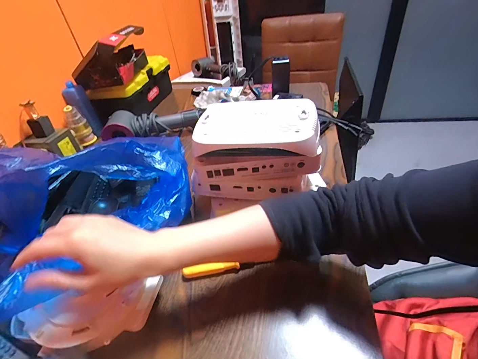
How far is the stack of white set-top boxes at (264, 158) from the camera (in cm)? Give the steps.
Opposite edges: (191, 149), (322, 149)
Real span ≈ 19.7 cm
Apparent span = 322 − 191 = 131 px
Focal length ≈ 260 px
Depth = focal length × real span / apparent span = 260 × 19.7 / 131 = 39.1 cm
